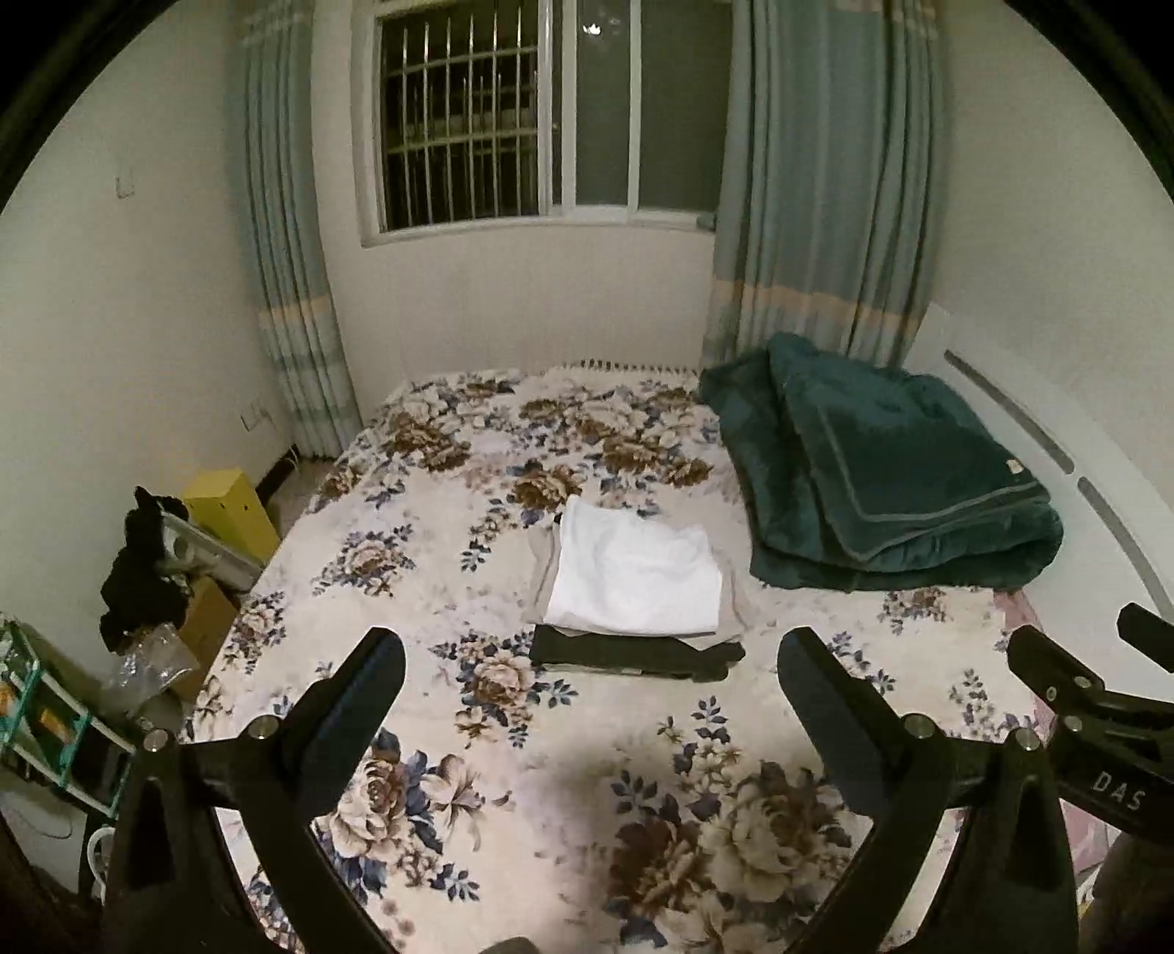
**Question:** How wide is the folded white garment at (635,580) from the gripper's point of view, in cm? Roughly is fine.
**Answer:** 22 cm

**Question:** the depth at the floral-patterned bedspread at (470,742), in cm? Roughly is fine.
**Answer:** 57 cm

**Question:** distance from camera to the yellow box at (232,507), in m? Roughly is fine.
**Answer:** 1.22 m

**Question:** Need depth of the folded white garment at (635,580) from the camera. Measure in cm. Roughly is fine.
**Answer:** 59 cm

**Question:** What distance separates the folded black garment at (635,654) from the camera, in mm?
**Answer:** 603 mm

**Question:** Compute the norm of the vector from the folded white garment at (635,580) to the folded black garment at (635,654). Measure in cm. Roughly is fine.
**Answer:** 11 cm

